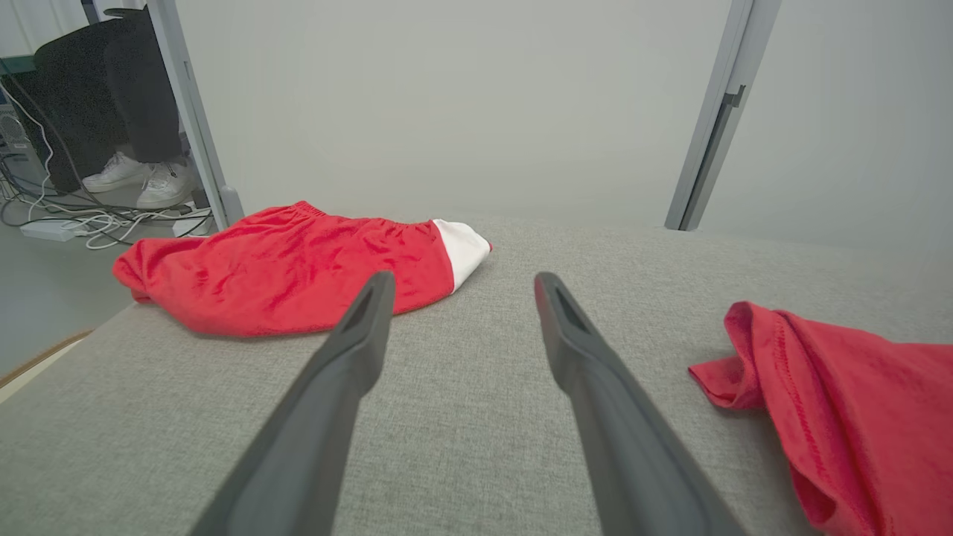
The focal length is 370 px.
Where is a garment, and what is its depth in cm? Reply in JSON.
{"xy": [269, 278], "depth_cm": 28.0}
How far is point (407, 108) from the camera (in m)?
0.679
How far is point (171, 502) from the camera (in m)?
0.165
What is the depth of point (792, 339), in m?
0.194
